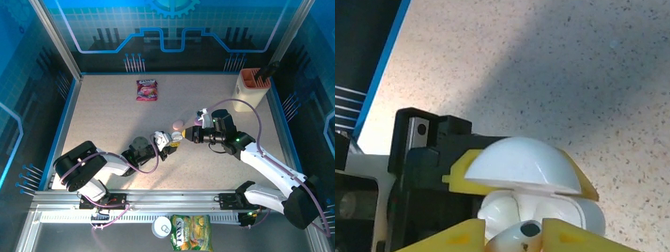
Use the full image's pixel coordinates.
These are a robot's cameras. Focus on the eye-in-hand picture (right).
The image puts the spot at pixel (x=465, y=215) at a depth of 18.7 centimeters.
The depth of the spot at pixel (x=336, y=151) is 14.7 centimeters.
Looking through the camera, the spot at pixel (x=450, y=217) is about 18.4 centimeters away.
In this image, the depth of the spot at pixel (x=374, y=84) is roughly 72.3 centimeters.
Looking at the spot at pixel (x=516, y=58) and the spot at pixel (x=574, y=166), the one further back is the spot at pixel (x=516, y=58).
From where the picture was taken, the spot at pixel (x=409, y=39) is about 62.3 centimeters away.
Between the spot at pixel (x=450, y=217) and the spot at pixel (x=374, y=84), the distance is 59.7 centimeters.
